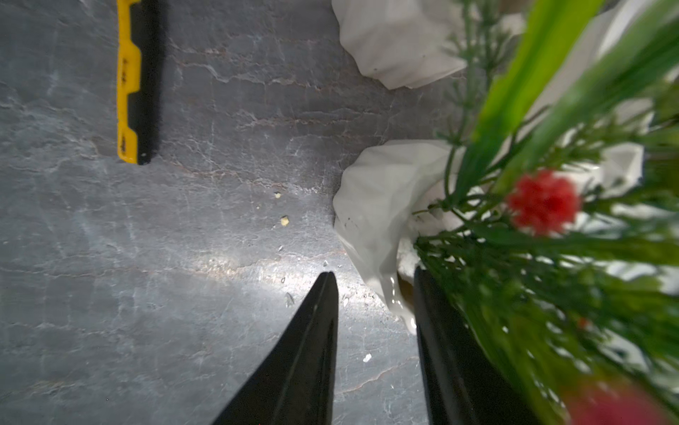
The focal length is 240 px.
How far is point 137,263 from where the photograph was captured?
0.439ft

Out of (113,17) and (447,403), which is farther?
(113,17)

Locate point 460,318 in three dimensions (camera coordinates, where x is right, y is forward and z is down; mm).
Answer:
(35, 69, 30)

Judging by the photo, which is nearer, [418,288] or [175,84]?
[418,288]

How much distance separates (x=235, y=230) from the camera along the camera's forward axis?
0.493ft

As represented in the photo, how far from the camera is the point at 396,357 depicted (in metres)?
0.204

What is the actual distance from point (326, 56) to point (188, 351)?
0.643 ft

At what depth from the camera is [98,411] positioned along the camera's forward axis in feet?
0.438

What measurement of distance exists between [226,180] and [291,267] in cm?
6.8

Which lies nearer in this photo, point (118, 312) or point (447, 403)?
point (447, 403)

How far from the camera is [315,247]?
16.9 centimetres

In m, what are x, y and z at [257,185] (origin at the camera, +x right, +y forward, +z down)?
(-0.052, 0.152, -0.013)

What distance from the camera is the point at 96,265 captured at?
12.7cm

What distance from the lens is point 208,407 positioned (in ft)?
0.507

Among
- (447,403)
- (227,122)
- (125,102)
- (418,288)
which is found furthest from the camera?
(227,122)

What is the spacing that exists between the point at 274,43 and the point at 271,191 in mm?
84

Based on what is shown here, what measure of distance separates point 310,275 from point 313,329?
0.336 ft

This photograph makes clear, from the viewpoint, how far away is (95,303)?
129 mm

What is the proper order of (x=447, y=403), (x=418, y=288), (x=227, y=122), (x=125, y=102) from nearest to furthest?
(x=447, y=403) < (x=418, y=288) < (x=125, y=102) < (x=227, y=122)

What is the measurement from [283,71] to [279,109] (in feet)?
0.071

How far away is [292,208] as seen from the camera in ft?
0.528

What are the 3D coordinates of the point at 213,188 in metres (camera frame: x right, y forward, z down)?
(-0.076, 0.143, -0.011)

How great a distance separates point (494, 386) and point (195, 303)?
15.6 cm
